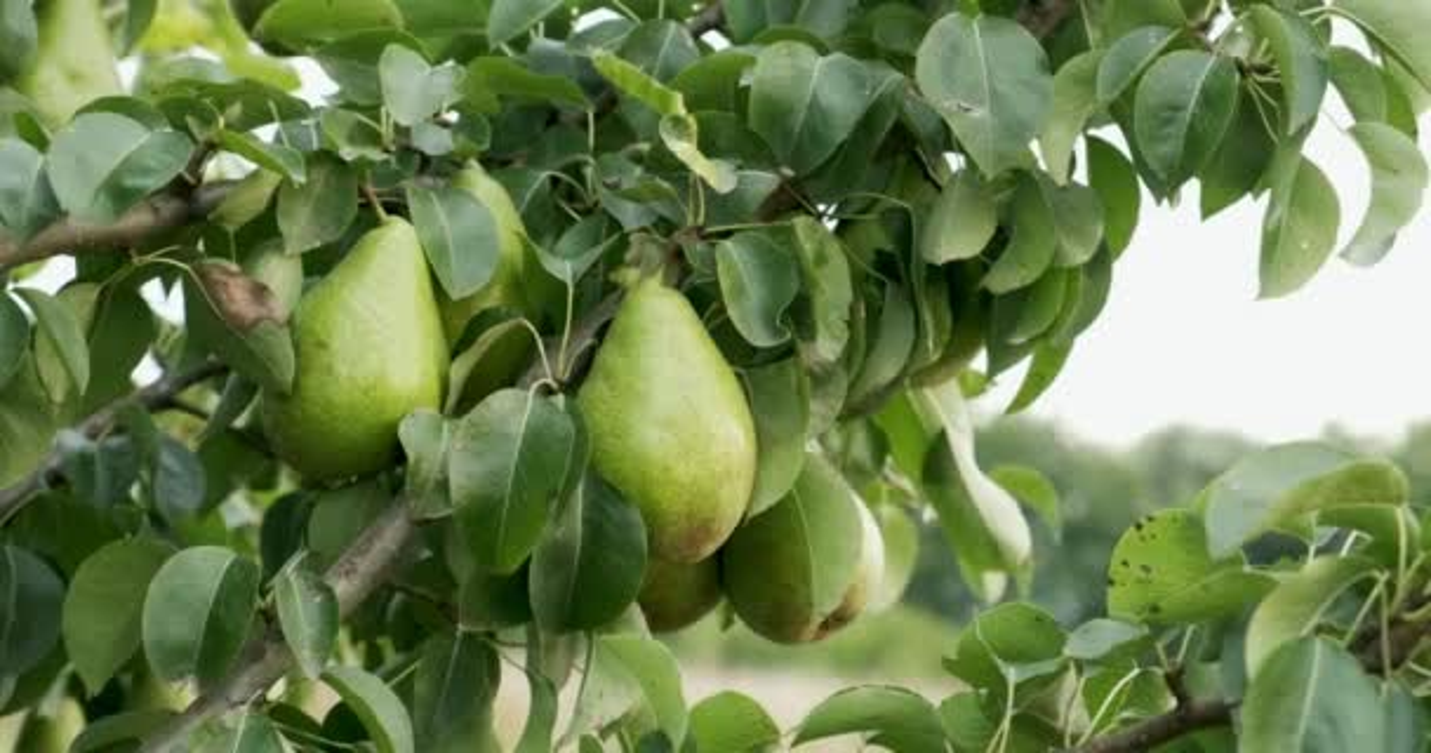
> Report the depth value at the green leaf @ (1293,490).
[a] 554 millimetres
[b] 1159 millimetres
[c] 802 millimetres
b
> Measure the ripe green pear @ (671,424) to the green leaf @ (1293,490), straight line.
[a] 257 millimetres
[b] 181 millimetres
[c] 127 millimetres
a
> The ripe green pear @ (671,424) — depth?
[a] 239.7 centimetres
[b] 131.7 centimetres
b
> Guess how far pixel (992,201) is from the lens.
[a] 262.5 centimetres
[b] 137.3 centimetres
b
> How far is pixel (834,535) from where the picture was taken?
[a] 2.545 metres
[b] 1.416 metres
b
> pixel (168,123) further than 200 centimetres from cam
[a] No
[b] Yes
a
